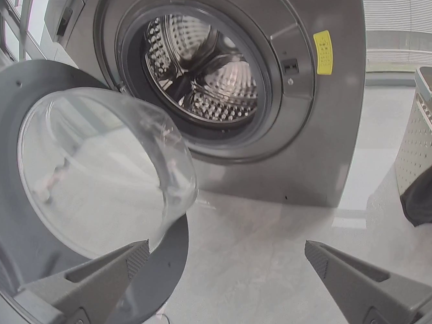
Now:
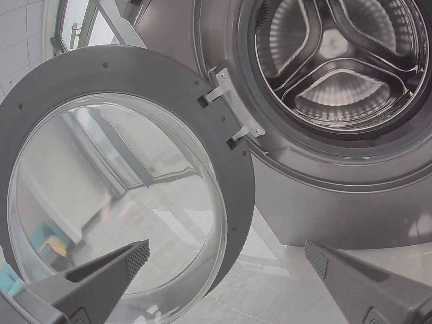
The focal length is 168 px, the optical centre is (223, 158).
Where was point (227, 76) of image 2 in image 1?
[126, 91]
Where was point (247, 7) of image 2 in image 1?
[124, 58]
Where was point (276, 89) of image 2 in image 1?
[188, 71]
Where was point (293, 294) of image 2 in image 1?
[195, 221]
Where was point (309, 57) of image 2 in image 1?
[212, 50]
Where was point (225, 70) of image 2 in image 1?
[124, 87]
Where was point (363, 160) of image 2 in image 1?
[210, 147]
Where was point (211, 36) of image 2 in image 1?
[111, 70]
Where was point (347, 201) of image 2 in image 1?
[212, 167]
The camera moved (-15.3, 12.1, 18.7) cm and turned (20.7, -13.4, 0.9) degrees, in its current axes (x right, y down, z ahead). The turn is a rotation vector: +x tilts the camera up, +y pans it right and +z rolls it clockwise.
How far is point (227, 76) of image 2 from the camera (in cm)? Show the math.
Same point in image 1: (126, 91)
Lens distortion: too large to triangulate
Estimated depth ≈ 25.6 cm
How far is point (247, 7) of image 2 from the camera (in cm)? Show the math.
Same point in image 1: (124, 58)
Lens distortion: too large to triangulate
Estimated depth ≈ 17.4 cm
